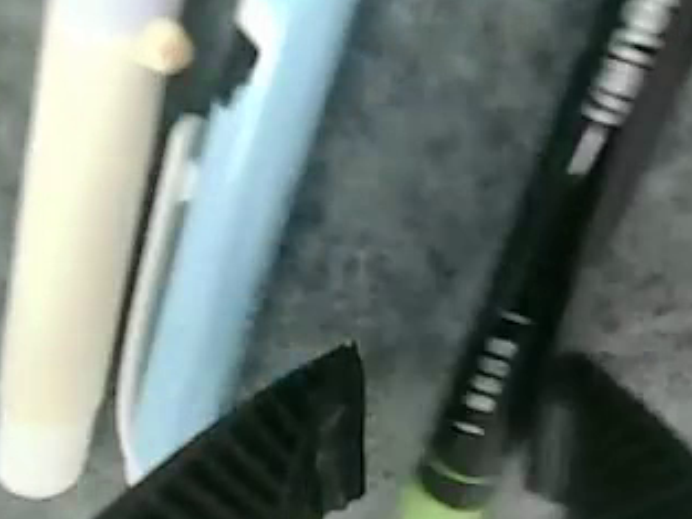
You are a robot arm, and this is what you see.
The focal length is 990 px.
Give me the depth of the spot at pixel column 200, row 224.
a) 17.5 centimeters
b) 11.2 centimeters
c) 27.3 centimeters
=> b
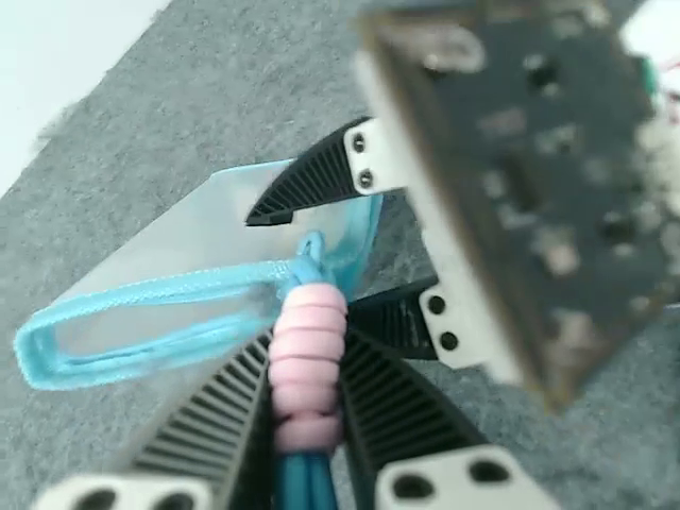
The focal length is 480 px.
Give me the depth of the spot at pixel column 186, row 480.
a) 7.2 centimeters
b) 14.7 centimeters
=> a
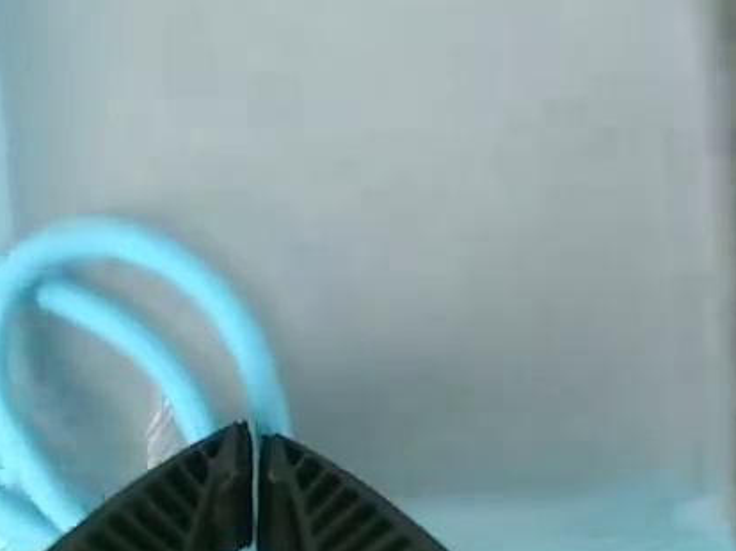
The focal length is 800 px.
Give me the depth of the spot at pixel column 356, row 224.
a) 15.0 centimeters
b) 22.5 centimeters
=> a
